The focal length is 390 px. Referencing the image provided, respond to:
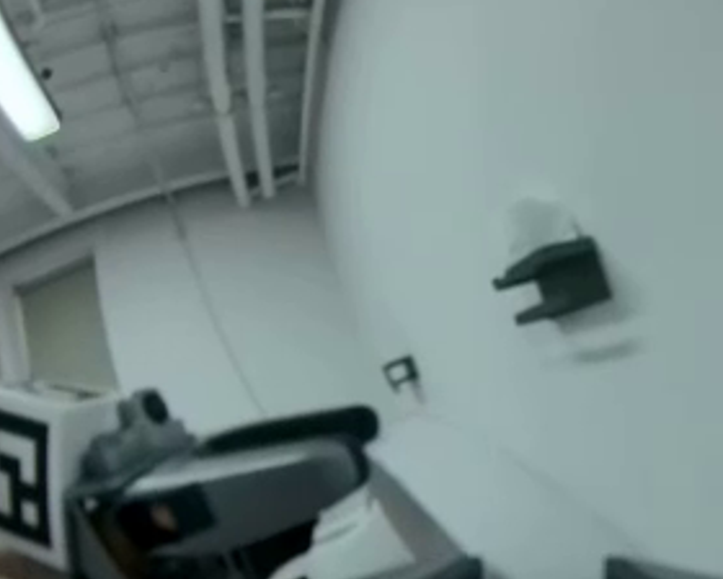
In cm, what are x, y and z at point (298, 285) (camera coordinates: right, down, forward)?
(-42.9, -2.8, 285.2)

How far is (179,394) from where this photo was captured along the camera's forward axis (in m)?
2.572

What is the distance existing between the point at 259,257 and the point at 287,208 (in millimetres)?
411

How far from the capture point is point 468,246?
2.894 feet

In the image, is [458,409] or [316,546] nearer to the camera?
[458,409]

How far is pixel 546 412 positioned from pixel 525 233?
1.305ft

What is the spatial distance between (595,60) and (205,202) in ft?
9.646

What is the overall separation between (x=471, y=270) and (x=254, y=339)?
209.1cm

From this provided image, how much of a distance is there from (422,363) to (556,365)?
85.4 cm

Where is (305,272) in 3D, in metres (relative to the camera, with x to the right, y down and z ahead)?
(-0.381, -0.116, 2.885)

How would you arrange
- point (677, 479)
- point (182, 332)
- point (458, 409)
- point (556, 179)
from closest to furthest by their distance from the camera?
point (677, 479) < point (556, 179) < point (458, 409) < point (182, 332)

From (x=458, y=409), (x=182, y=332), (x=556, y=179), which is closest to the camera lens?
(x=556, y=179)

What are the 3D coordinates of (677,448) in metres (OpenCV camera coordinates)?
(0.421, 0.215, 0.379)

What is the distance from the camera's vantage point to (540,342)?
0.676 meters

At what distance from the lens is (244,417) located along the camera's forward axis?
256.0 cm

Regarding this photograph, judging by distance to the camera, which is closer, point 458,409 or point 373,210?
point 458,409

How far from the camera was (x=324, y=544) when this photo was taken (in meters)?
1.778

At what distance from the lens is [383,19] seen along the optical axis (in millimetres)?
1130

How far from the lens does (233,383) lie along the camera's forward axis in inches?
103.25

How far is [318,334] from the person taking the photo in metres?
2.752

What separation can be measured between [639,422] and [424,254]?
0.800m

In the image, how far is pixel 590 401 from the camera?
22.13 inches

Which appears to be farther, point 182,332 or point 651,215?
point 182,332
